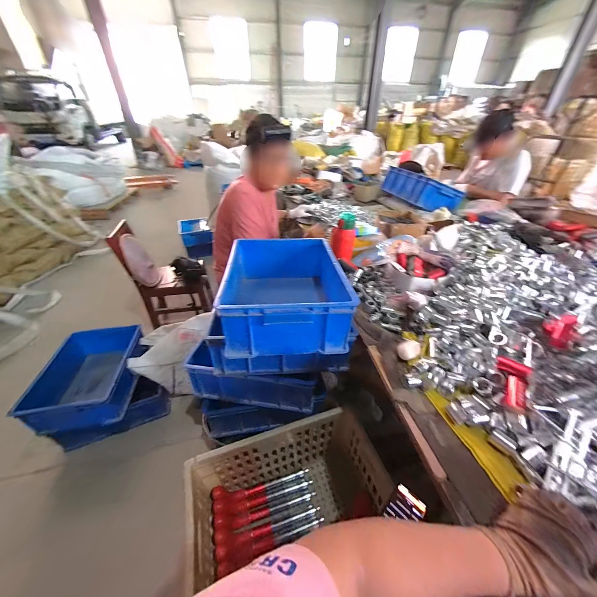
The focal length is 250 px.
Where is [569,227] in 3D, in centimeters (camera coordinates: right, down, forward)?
(107.8, -28.2, 100.6)

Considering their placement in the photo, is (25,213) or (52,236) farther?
(52,236)

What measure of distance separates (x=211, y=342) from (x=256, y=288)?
0.218m

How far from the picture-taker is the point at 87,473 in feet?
3.508

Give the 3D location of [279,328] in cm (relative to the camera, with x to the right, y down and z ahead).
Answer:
(-4.2, 6.6, 55.4)

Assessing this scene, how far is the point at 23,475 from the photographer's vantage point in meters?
1.018

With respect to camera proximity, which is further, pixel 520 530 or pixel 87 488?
pixel 87 488

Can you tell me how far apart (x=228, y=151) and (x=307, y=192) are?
1185 mm

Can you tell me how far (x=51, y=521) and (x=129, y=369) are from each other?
0.693 m

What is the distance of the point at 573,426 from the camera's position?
0.426 meters

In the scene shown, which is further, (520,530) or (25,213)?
(25,213)

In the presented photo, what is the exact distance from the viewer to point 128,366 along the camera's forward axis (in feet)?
3.299

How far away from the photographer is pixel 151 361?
102.2cm

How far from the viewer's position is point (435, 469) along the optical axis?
43.4 centimetres

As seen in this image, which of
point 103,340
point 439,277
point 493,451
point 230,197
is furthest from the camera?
point 103,340

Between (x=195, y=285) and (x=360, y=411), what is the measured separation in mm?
1096

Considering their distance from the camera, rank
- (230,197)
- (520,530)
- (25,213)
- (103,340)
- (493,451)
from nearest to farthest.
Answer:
(520,530)
(493,451)
(230,197)
(103,340)
(25,213)

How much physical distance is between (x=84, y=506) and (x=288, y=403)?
1076 mm

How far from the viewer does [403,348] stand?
0.614 m

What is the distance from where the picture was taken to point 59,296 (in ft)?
6.056

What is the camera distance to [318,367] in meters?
0.722

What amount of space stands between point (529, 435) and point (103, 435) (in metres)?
1.414

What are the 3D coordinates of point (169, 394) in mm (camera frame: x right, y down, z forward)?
(-584, 435, 1139)
